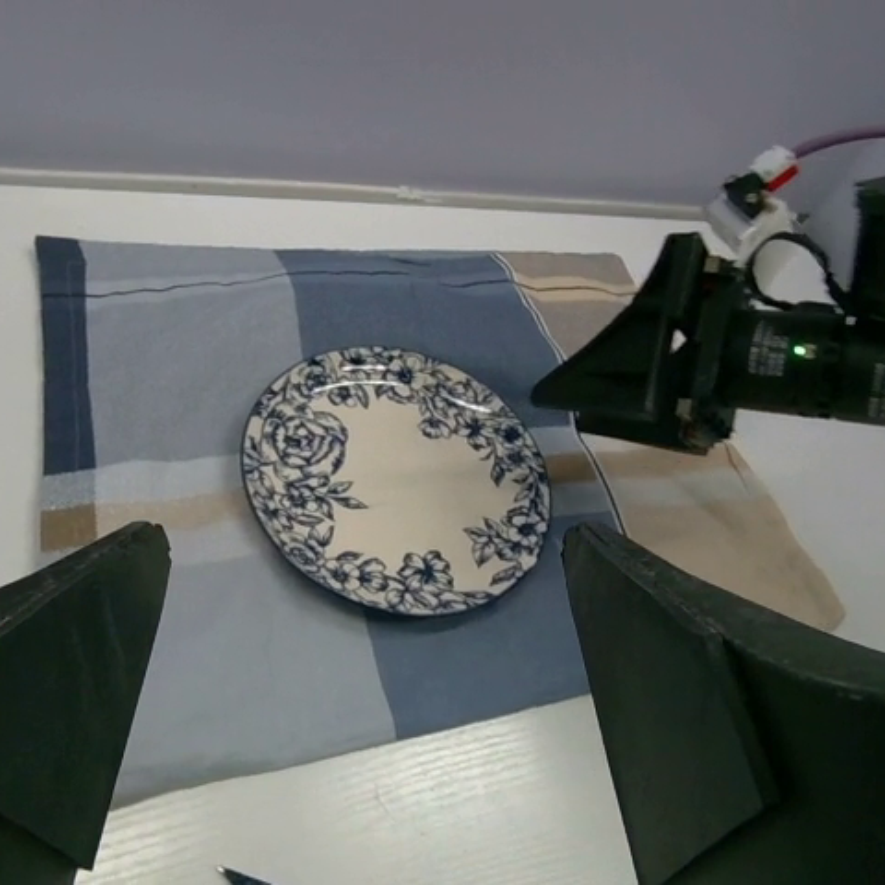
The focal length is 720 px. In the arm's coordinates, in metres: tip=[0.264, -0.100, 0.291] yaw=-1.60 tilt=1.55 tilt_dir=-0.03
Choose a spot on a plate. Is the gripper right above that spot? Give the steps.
Plate: pixel (395, 478)
Going straight down, the gripper lands at: (249, 812)
Gap right in the picture ≈ 0.074 m
Gap up in the picture ≈ 0.213 m
Picture right, in the arm's axes = (cos(yaw), sin(yaw)) = (cos(-1.60), sin(-1.60)) = (-0.029, -1.000)
Picture up, in the arm's axes = (-sin(yaw), cos(yaw)) = (1.000, -0.029)
Move = gap right * picture right + gap up * picture up = 0.074 * (-0.029, -1.000) + 0.213 * (1.000, -0.029) = (0.211, -0.080) m
New position = tip + move = (0.264, -0.100) + (0.211, -0.080) = (0.475, -0.180) m
Length of the move = sqrt(0.211^2 + (-0.080)^2) = 0.226 m
Lined up (within 0.02 m)? 0.226 >= 0.02, so no
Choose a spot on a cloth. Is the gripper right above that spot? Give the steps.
Cloth: pixel (271, 673)
Going straight down, the gripper lands at: (249, 812)
Gap right in the picture ≈ 0.004 m
Gap up in the picture ≈ 0.071 m
Picture right, in the arm's axes = (cos(yaw), sin(yaw)) = (cos(-1.60), sin(-1.60)) = (-0.029, -1.000)
Picture up, in the arm's axes = (-sin(yaw), cos(yaw)) = (1.000, -0.029)
Move = gap right * picture right + gap up * picture up = 0.004 * (-0.029, -1.000) + 0.071 * (1.000, -0.029) = (0.071, -0.006) m
New position = tip + move = (0.264, -0.100) + (0.071, -0.006) = (0.335, -0.106) m
Length of the move = sqrt(0.071^2 + (-0.006)^2) = 0.071 m
Lined up (within 0.02 m)? 0.071 >= 0.02, so no
